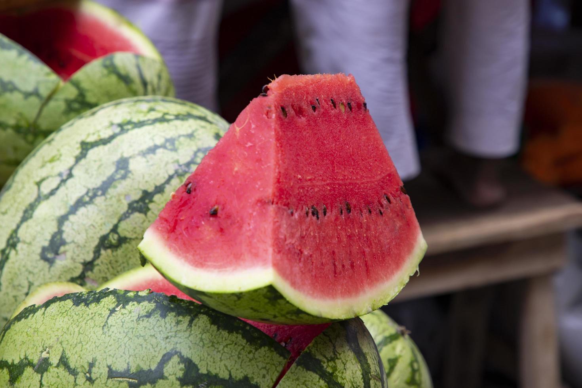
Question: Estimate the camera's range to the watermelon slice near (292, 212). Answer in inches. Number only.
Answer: 20.2

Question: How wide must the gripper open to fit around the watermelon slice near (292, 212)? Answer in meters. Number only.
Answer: 0.155

